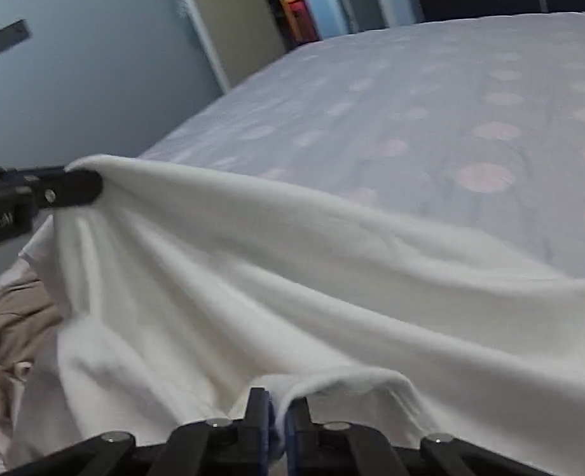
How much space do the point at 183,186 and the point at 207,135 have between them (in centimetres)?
95.6

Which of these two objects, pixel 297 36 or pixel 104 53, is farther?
pixel 297 36

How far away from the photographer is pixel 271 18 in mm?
2757

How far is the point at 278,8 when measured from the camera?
3.938 metres

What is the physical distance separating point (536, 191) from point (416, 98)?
432 mm

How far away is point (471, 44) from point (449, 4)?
1.406 m

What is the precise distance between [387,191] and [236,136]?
0.514 meters

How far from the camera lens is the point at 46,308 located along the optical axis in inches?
18.53

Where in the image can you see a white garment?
(320, 281)

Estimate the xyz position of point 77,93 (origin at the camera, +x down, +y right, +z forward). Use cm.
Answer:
(-61.9, -88.1, 177.7)

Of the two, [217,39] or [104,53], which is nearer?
[104,53]

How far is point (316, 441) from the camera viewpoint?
9.3cm

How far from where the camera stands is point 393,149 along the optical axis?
71.5cm

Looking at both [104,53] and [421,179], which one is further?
[104,53]

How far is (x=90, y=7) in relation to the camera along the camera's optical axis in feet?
5.754

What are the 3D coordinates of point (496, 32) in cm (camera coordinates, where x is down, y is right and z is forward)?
(-60.8, 58.9, 120.1)

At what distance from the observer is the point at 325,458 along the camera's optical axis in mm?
88

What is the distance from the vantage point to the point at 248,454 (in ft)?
0.289
